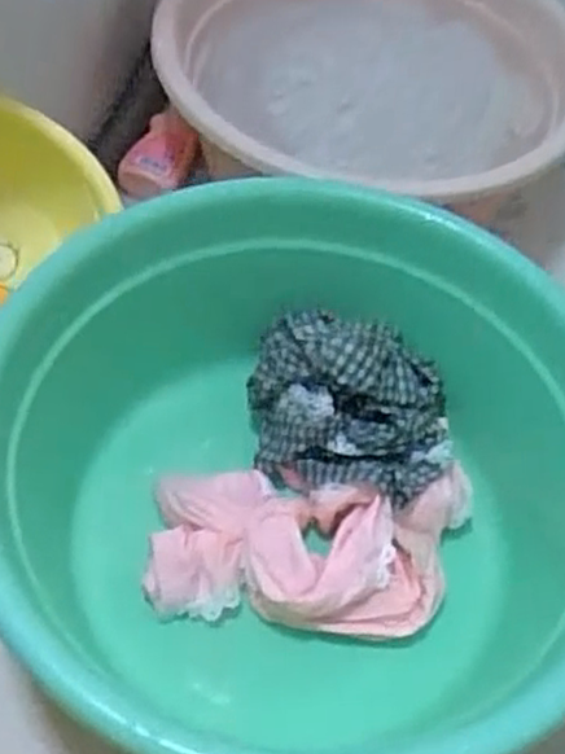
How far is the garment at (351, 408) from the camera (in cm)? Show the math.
Edge pixels: (247, 405), (445, 405)
True size ≈ 13.3 cm
Size in pixels = 445 - 247 = 198 px
Focal length ≈ 930 px
Depth = focal length * true size / size in pixels = 930 * 13.3 / 198 = 62.5 cm
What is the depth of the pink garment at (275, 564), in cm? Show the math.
Edge pixels: (150, 537), (462, 525)
True size ≈ 20.0 cm
Size in pixels = sqrt((462 - 150)^2 + (537 - 525)^2) = 312 px
Depth = focal length * true size / size in pixels = 930 * 20.0 / 312 = 59.6 cm
